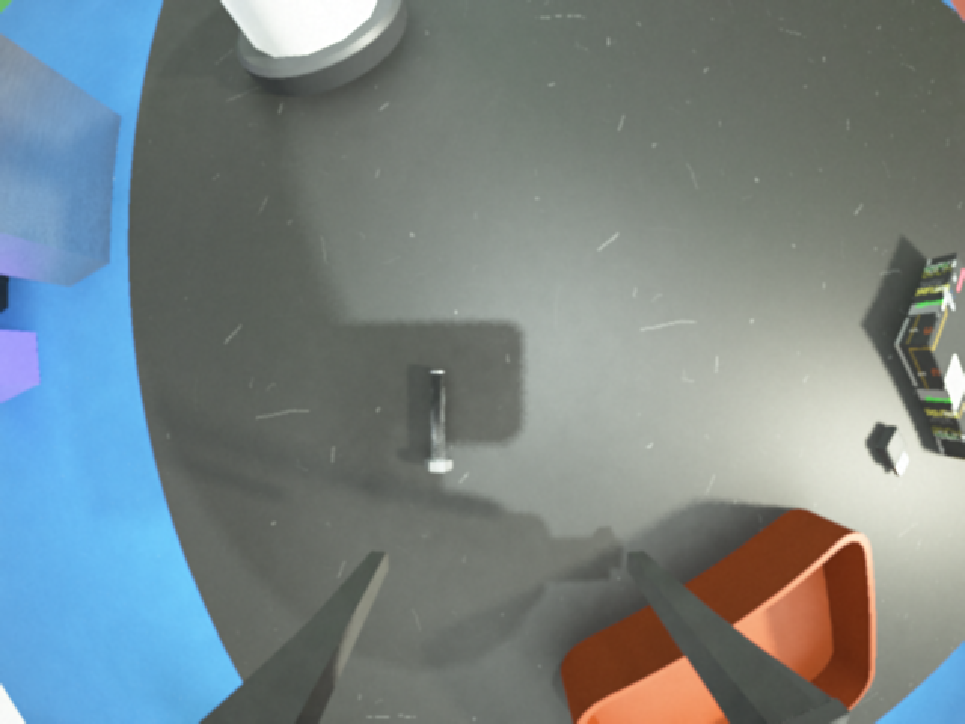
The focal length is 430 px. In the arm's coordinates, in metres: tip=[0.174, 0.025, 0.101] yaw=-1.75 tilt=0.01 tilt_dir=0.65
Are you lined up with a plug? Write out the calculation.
Plug: pixel (893, 450)
Spot straight below the gripper: (505, 530)
Offset right in the picture ≈ 0.218 m
Offset up in the picture ≈ 0.025 m
Picture right, in the arm's axes = (cos(yaw), sin(yaw)) = (cos(-1.75), sin(-1.75)) = (-0.178, -0.984)
Picture up, in the arm's axes = (-sin(yaw), cos(yaw)) = (0.984, -0.178)
Move = offset right × picture right + offset up × picture up = 0.218 × (-0.178, -0.984) + 0.025 × (0.984, -0.178) = (-0.014, -0.219) m
New position = tip + move = (0.174, 0.025) + (-0.014, -0.219) = (0.160, -0.194) m
Length of the move = √((-0.014)² + (-0.219)²) = 0.219 m
Lined up (within 0.02 m)? 0.219 ≥ 0.02, so no
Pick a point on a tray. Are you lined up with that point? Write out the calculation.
Tray: pixel (738, 590)
Spot straight below the gripper: (505, 530)
Offset right in the picture ≈ 0.099 m
Offset up in the picture ≈ -0.025 m
Picture right, in the arm's axes = (cos(yaw), sin(yaw)) = (cos(-1.75), sin(-1.75)) = (-0.178, -0.984)
Picture up, in the arm's axes = (-sin(yaw), cos(yaw)) = (0.984, -0.178)
Move = offset right × picture right + offset up × picture up = 0.099 × (-0.178, -0.984) + (-0.025) × (0.984, -0.178) = (-0.042, -0.093) m
New position = tip + move = (0.174, 0.025) + (-0.042, -0.093) = (0.132, -0.068) m
Length of the move = √((-0.042)² + (-0.093)²) = 0.102 m
Lined up (within 0.02 m)? 0.102 ≥ 0.02, so no
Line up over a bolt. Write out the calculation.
Bolt: pixel (438, 427)
Spot straight below the gripper: (505, 530)
Offset right in the picture ≈ -0.027 m
Offset up in the picture ≈ 0.044 m
Picture right, in the arm's axes = (cos(yaw), sin(yaw)) = (cos(-1.75), sin(-1.75)) = (-0.178, -0.984)
Picture up, in the arm's axes = (-sin(yaw), cos(yaw)) = (0.984, -0.178)
Move = offset right × picture right + offset up × picture up = -0.027 × (-0.178, -0.984) + 0.044 × (0.984, -0.178) = (0.048, 0.019) m
New position = tip + move = (0.174, 0.025) + (0.048, 0.019) = (0.222, 0.044) m
Length of the move = √(0.048² + 0.019²) = 0.052 m
Already lined up (within 0.02 m)? 0.052 ≥ 0.02, so no
